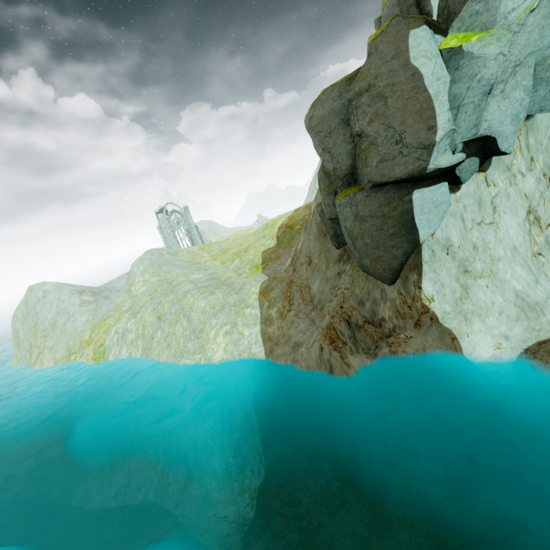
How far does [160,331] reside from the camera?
2406 cm

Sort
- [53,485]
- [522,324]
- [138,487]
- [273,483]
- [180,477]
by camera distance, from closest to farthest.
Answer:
[522,324] < [273,483] < [180,477] < [138,487] < [53,485]

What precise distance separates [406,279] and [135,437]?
67.7ft

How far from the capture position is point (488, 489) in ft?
32.1

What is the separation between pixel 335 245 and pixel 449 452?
11487 mm

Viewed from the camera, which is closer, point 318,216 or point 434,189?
point 434,189

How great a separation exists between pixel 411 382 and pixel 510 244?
7.64 meters

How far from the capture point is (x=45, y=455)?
24.0 metres

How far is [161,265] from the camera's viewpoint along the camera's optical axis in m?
33.2

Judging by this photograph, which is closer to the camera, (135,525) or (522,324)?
(522,324)

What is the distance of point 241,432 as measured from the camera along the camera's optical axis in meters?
15.9

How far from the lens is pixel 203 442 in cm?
1628

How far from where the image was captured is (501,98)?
1055 centimetres

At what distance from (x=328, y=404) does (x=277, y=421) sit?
337cm

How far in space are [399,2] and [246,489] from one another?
2848 cm

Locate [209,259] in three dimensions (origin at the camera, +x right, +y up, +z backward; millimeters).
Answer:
(-8412, 2034, -35188)

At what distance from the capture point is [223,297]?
2272cm

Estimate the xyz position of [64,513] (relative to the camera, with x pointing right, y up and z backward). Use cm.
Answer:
(-1485, -1679, -1936)

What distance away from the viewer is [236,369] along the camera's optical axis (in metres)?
18.2

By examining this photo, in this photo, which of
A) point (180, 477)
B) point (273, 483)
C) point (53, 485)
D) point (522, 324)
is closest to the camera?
point (522, 324)

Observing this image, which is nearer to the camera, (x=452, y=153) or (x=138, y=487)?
(x=452, y=153)

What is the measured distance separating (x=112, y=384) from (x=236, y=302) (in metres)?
14.2

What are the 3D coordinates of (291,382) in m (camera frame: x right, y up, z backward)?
(0.96, -6.17, -15.73)
